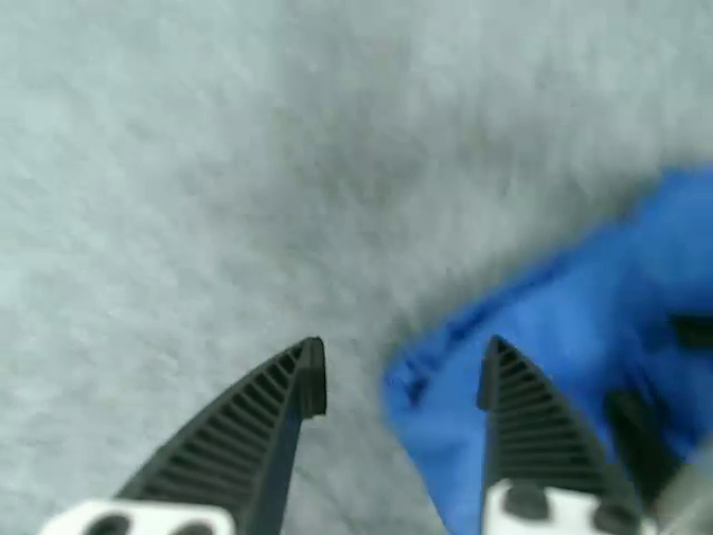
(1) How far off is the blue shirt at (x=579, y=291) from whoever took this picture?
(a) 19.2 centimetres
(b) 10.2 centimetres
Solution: a
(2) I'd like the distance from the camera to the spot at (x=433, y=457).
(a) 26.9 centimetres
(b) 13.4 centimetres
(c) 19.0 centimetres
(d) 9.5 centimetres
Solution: c
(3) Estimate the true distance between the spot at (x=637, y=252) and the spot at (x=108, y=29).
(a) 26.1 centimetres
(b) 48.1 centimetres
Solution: a
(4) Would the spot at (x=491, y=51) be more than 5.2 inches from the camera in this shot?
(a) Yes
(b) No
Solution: a
